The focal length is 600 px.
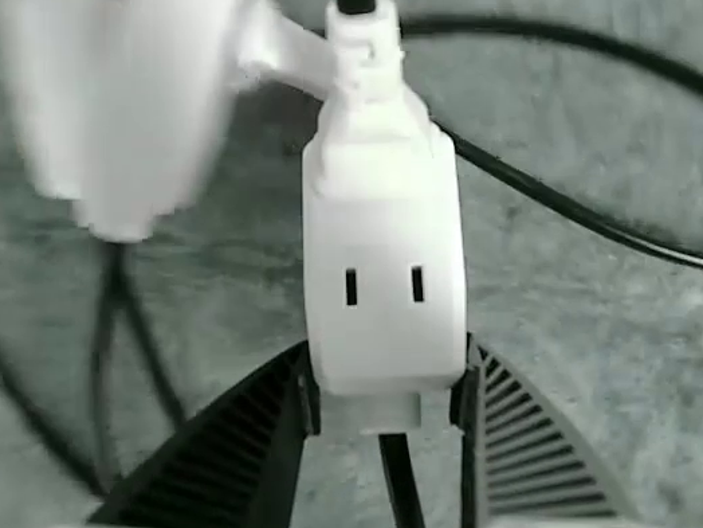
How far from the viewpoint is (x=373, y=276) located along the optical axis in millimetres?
113

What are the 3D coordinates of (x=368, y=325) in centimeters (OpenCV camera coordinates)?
(0.3, 1.2, 11.3)

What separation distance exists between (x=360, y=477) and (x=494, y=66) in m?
0.10

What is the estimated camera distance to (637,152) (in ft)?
0.44

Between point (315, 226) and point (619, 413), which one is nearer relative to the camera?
point (315, 226)

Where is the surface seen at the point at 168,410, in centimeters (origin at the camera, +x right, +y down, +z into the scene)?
(-5.0, 4.0, 16.7)

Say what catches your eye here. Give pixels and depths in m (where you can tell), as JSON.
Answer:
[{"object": "white socket", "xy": [380, 268], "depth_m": 0.113}, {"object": "blurred white block", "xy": [126, 92]}]

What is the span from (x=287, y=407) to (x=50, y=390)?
10.0 centimetres

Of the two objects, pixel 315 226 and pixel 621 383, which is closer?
pixel 315 226

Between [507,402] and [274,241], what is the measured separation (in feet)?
0.24

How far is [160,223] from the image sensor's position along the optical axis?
16.2cm

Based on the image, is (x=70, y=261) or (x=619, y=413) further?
(x=70, y=261)

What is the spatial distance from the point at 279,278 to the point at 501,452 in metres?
0.08

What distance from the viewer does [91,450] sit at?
175mm

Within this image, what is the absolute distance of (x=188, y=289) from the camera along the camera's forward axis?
6.38 inches

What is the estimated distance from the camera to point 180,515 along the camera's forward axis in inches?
3.33

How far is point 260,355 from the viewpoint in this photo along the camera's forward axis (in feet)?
0.52

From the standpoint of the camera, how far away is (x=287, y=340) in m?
0.16
